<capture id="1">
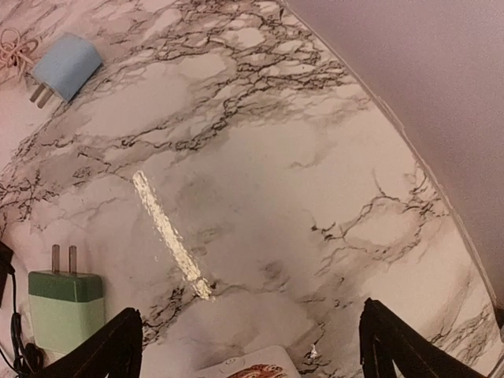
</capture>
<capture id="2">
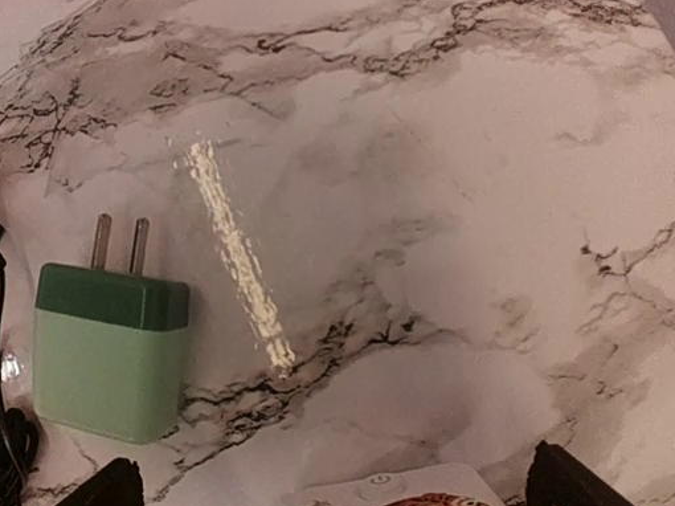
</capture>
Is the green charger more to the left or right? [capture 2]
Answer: Left.
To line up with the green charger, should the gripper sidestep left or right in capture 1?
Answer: Left.
